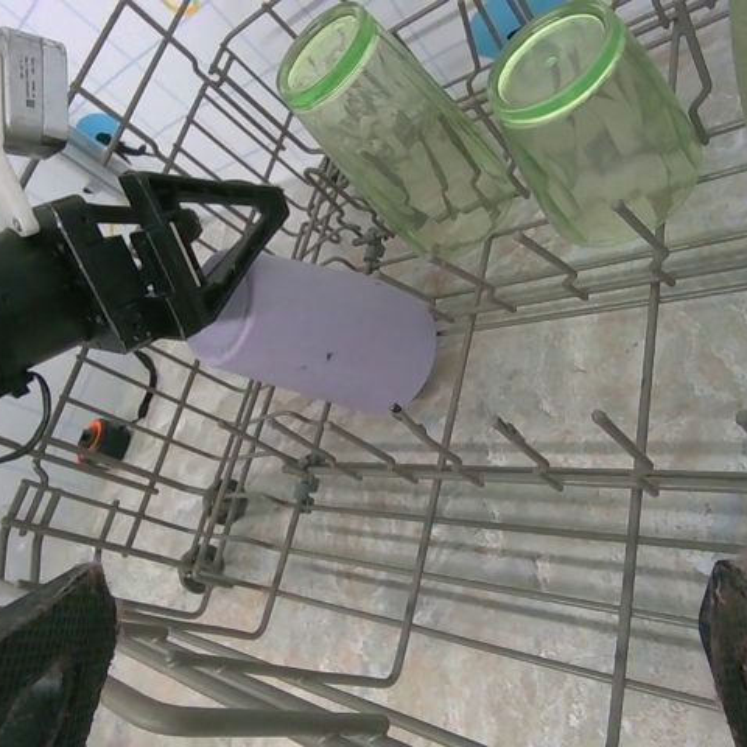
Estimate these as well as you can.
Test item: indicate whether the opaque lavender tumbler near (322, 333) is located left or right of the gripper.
left
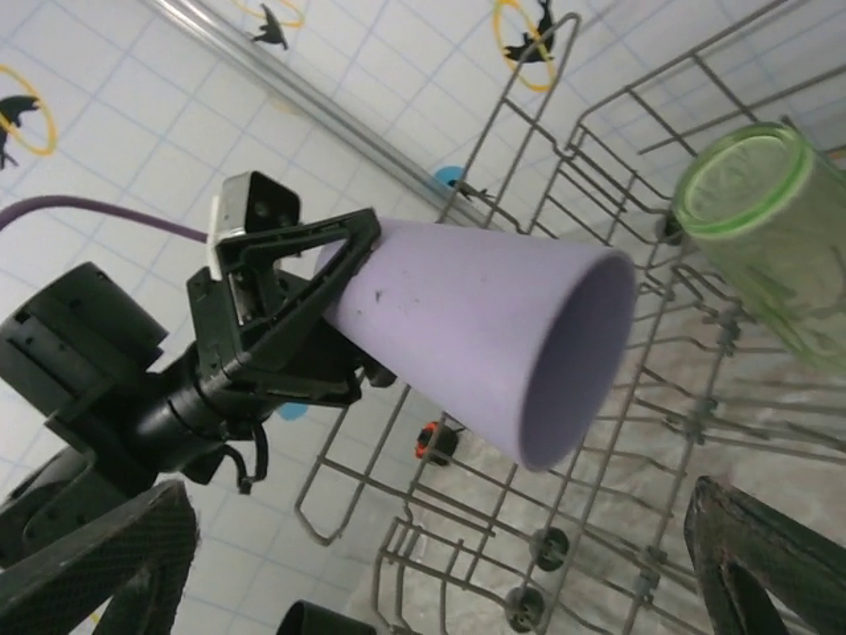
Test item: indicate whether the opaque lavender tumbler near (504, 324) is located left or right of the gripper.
right
